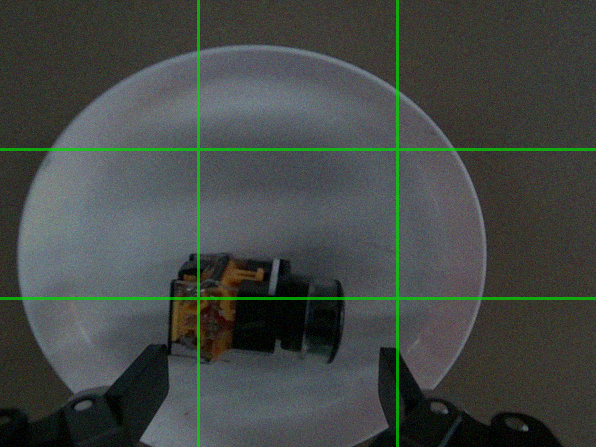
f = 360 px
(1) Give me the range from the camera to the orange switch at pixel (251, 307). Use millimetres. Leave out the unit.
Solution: 135
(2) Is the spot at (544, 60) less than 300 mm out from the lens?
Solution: Yes.
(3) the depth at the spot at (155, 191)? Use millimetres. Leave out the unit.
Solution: 147
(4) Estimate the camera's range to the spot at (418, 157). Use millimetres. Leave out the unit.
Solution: 143
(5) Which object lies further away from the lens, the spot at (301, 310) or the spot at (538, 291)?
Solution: spot at (538, 291)
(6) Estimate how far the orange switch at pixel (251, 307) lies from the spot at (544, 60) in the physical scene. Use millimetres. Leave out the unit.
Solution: 154
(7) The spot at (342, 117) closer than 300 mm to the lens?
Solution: Yes.
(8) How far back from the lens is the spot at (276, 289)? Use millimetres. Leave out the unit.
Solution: 139
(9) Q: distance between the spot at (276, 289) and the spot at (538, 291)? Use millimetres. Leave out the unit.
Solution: 135
